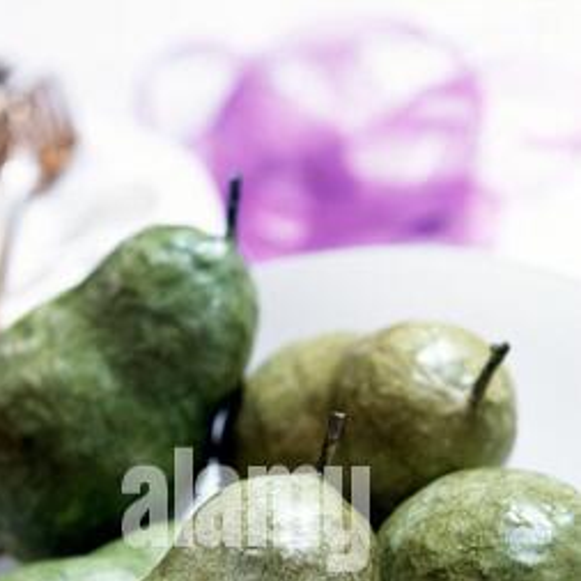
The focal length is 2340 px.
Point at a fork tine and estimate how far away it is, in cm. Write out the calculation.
Pixel: (53, 113)
Edge pixels: (44, 81), (63, 145)
Size in the image = sqrt((63 - 44)^2 + (145 - 81)^2) = 67 px
Actual size ≈ 2.5 cm
Distance from the camera = focal length * actual size / size in the image = 2340 * 2.5 / 67 = 87.3 cm
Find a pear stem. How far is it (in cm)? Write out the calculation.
Pixel: (233, 207)
Edge pixels: (230, 239), (235, 175)
Size in the image = sqrt((235 - 230)^2 + (239 - 175)^2) = 64 px
Actual size ≈ 1.9 cm
Distance from the camera = focal length * actual size / size in the image = 2340 * 1.9 / 64 = 69.5 cm
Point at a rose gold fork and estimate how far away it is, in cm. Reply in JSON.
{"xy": [26, 184], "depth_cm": 86.7}
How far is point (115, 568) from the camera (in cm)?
64.5
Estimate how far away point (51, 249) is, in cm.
83.8
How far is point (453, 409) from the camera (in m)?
0.639
